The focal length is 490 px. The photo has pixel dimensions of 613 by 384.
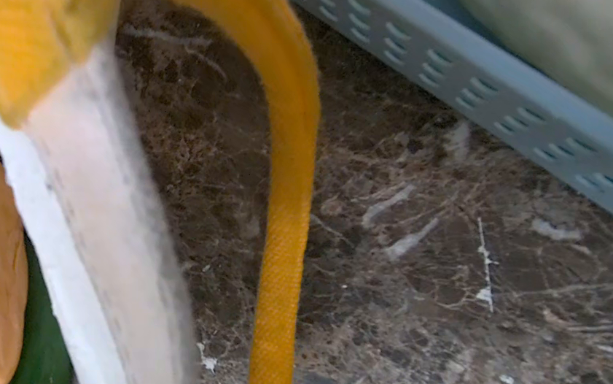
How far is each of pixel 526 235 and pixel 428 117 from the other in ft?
0.185

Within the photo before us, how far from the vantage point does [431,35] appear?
0.146 m

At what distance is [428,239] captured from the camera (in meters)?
0.225

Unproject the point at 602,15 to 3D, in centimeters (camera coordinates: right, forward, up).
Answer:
(8.0, 18.0, 4.6)

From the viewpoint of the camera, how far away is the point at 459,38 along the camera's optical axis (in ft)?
0.473

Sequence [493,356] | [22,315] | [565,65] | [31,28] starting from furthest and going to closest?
1. [493,356]
2. [565,65]
3. [22,315]
4. [31,28]

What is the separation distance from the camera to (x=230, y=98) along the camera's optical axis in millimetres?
236

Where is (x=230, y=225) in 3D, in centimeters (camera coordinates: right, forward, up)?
(-3.6, 23.1, -1.5)

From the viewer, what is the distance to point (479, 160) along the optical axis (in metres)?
0.226

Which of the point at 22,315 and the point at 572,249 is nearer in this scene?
the point at 22,315

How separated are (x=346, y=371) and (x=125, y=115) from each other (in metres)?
0.190

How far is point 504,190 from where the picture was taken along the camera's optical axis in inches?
8.84

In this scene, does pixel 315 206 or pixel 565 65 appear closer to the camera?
pixel 565 65

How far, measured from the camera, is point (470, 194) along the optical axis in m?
0.225

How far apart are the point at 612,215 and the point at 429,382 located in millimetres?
86

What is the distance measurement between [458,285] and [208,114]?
12.7 cm

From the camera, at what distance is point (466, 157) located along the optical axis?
0.742 ft

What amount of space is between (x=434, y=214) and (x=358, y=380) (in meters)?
0.073

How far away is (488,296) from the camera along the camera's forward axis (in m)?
0.222

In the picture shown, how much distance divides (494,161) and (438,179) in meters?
0.020

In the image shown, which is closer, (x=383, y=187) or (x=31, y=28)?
(x=31, y=28)

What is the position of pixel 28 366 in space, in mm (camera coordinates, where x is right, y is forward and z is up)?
(-100, 154, -59)

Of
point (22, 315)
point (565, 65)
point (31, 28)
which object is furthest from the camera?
point (565, 65)
